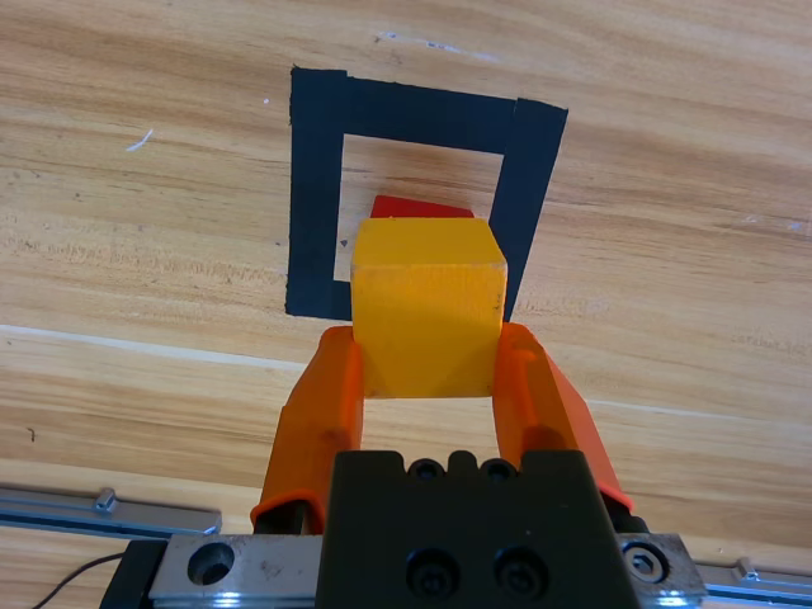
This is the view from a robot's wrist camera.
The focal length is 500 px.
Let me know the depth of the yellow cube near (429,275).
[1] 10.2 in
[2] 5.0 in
[2]
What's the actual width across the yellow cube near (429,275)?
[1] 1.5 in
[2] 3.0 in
[1]
